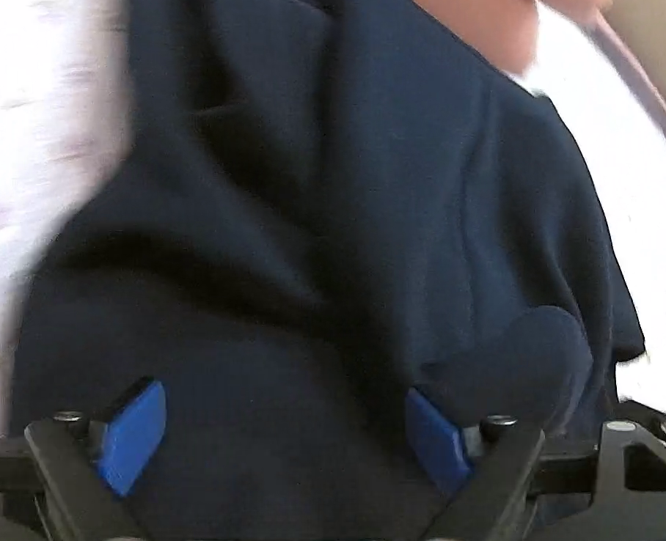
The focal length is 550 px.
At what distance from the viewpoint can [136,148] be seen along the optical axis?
0.189m

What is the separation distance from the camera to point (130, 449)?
10.7cm

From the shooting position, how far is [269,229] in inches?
8.26

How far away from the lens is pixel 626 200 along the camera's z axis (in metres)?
0.739

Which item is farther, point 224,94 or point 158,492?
point 224,94

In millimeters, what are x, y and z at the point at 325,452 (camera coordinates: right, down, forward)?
(-2, 71, 205)

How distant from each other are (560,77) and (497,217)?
523mm

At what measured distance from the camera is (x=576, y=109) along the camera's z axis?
705mm

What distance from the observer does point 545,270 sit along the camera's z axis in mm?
317

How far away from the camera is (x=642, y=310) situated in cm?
61.8

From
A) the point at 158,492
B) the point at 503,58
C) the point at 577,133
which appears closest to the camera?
the point at 158,492

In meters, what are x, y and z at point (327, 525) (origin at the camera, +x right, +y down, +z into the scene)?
(-0.001, 0.097, 0.193)

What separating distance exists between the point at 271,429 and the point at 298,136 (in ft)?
0.380

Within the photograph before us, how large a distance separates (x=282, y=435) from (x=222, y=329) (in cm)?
4.6

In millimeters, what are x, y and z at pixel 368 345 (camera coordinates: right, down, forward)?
(14, 30, 217)

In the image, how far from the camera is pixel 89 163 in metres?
0.193

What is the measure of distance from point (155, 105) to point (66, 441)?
151mm

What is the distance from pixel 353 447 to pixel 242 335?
64 mm

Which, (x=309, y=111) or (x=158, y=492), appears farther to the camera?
(x=309, y=111)

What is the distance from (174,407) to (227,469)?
1.15 inches

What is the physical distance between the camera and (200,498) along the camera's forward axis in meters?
0.169

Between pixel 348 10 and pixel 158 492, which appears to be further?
pixel 348 10

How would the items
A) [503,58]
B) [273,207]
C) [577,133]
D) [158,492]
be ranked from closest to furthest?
1. [158,492]
2. [273,207]
3. [503,58]
4. [577,133]
